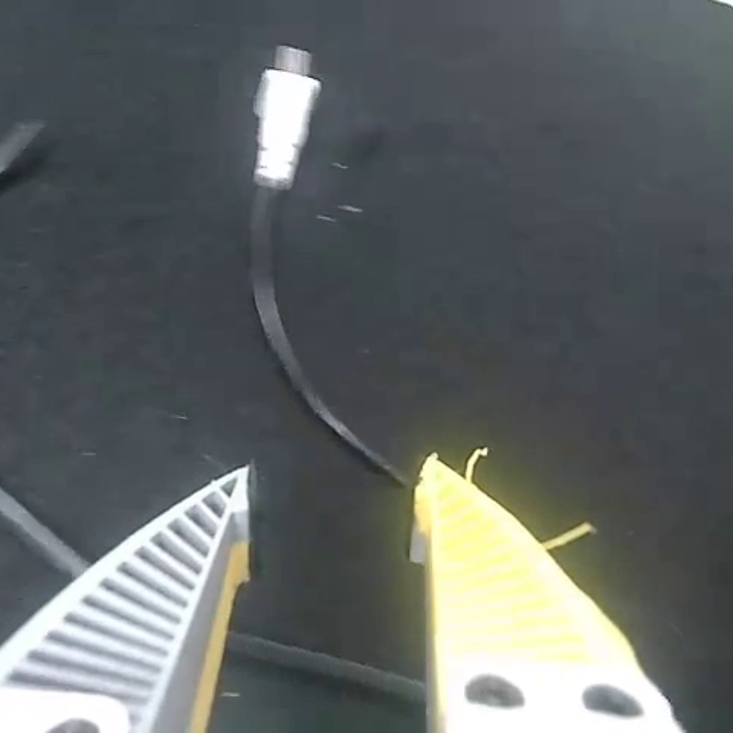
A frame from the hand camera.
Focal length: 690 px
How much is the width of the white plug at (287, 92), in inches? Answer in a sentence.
The estimated width of the white plug at (287, 92) is 0.8 inches.
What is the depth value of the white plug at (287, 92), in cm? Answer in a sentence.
The white plug at (287, 92) sits 26.5 centimeters from the camera.
